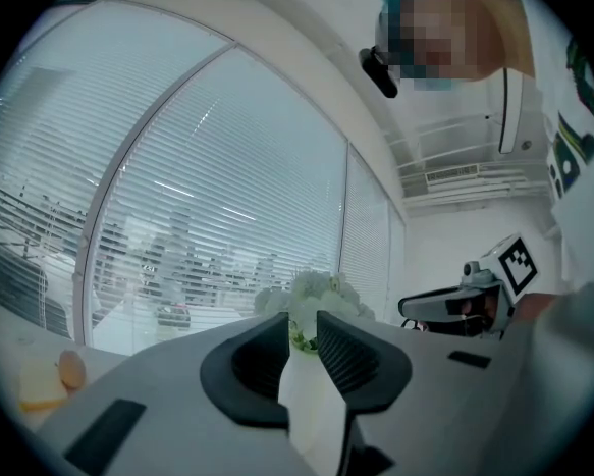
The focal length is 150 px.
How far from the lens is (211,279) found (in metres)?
0.47

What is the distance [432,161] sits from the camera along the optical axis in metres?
2.22

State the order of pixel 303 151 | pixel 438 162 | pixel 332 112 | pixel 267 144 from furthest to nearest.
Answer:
pixel 438 162, pixel 332 112, pixel 303 151, pixel 267 144

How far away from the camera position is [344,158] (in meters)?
1.10

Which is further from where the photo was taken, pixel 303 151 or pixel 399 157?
pixel 399 157

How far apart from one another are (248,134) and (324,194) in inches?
20.45

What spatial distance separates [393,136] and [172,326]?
3.34m

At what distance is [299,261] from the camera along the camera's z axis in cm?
72.0

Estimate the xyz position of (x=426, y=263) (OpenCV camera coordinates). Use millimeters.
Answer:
(2619, 508, 2509)

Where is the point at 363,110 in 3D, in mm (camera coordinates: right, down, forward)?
(872, -1739, 1632)

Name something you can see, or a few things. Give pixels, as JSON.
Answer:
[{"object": "flowers", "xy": [309, 295]}]

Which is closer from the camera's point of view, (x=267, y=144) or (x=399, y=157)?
(x=267, y=144)

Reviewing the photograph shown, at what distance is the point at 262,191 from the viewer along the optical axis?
61.3 cm

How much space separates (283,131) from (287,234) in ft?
1.75

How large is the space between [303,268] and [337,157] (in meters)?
0.84

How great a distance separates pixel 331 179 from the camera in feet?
3.12

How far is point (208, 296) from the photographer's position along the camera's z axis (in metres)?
0.46

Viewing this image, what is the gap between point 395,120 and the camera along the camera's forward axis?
1771mm
